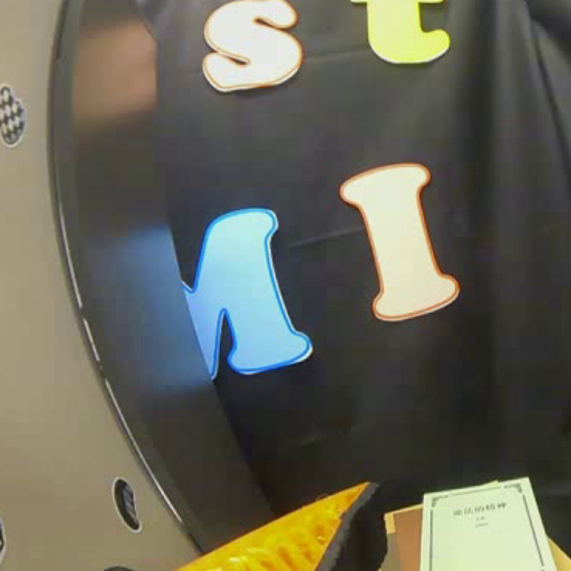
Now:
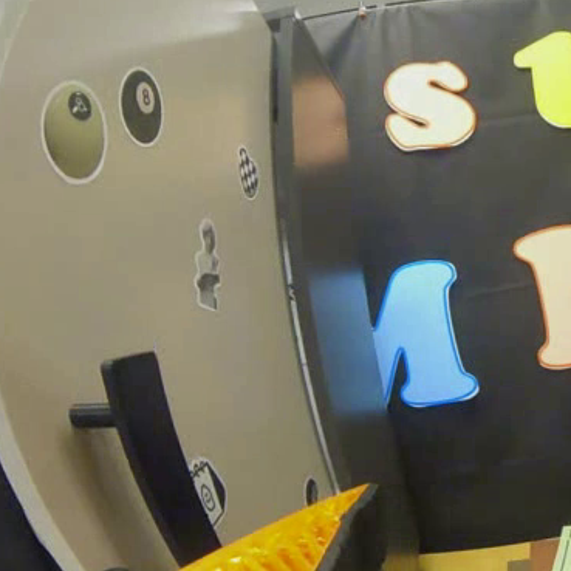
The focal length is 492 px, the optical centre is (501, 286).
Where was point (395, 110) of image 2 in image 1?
[214, 49]
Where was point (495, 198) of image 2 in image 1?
[320, 140]
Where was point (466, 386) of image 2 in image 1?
[298, 346]
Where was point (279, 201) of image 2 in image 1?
[53, 149]
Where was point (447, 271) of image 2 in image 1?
[269, 220]
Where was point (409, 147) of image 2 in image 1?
[227, 88]
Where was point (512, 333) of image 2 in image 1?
[343, 284]
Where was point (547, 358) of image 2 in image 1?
[382, 309]
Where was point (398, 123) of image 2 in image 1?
[217, 62]
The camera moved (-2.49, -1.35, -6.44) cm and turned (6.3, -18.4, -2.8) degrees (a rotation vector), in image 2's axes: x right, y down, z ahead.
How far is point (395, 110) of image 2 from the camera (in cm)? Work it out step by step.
Same point in image 1: (214, 49)
Lens distortion: too large to triangulate
Depth ~ 89.4 cm
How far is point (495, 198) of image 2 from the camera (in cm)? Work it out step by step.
Same point in image 1: (320, 140)
Lens distortion: too large to triangulate
Depth ~ 90.7 cm
